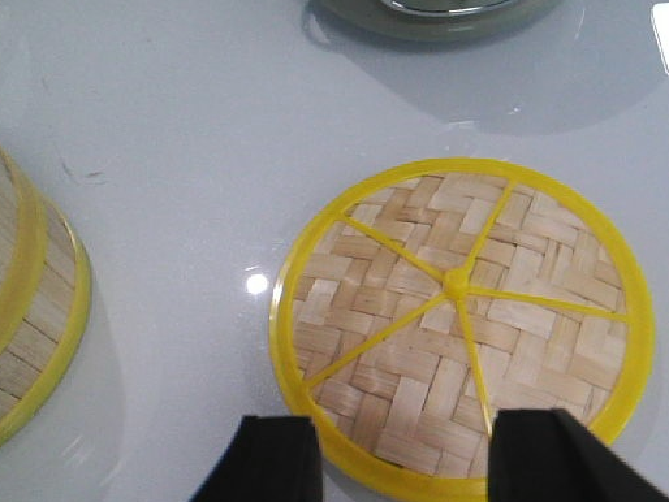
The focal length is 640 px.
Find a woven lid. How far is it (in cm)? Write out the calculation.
Position in the image: (458, 289)
Endpoints: (295, 411), (621, 240)
Span in the image = √((621 − 295)² + (411 − 240)²) = 368 px
Real span ≈ 21.7 cm
Depth = focal length × real span ÷ span in the image = 640 × 21.7 ÷ 368 = 37.7 cm
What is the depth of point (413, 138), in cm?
46.2
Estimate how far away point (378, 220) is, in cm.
39.6
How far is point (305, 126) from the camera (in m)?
0.473
